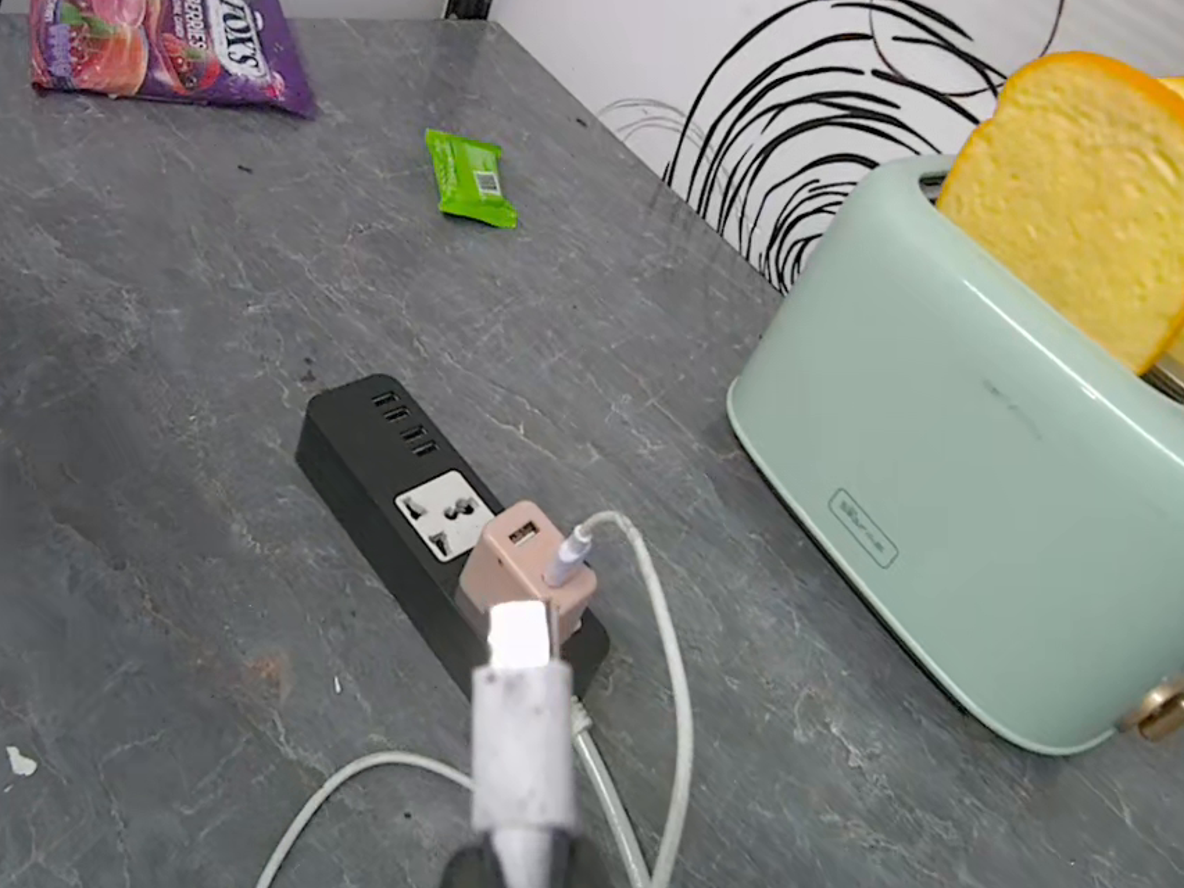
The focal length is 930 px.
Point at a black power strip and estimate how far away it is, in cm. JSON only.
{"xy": [404, 491], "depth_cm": 38.6}
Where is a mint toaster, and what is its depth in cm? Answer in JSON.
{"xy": [1052, 504], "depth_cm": 36.9}
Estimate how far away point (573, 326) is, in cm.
55.4
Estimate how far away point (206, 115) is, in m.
0.59
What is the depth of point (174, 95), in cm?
58.2
